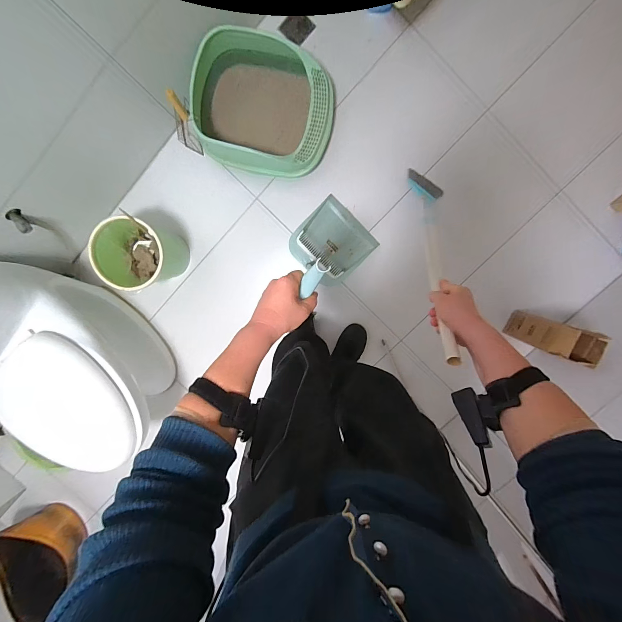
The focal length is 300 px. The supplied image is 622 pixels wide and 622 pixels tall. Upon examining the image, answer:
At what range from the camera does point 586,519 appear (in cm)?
23.4

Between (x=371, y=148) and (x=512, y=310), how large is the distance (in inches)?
33.31

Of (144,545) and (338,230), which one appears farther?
(338,230)

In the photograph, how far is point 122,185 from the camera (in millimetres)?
1097

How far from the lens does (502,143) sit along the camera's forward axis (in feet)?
3.634

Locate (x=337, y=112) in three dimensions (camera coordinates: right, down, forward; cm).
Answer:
(9.7, -71.9, 109.3)

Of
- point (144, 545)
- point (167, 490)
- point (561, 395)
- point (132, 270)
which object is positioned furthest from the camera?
point (132, 270)

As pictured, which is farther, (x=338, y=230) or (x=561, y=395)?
(x=338, y=230)

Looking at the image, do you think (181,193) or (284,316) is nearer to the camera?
(284,316)

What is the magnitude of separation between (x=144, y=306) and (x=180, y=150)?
0.628 m

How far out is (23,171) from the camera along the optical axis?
0.856m

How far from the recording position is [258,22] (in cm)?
105.6

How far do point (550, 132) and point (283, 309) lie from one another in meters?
1.261

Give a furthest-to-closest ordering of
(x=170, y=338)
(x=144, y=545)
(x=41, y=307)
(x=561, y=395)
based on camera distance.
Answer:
(x=170, y=338) > (x=41, y=307) > (x=561, y=395) > (x=144, y=545)

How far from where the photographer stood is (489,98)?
109.1cm

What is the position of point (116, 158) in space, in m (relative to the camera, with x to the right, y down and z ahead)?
(-0.660, -0.516, 1.021)

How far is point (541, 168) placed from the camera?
1110mm

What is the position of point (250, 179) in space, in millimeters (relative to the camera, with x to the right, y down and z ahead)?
(-229, -500, 1150)

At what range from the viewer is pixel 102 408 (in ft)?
3.106

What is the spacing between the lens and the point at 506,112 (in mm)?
1064

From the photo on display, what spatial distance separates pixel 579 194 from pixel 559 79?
41.1cm

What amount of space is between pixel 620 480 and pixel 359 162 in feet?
3.825

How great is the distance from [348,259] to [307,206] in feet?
0.936
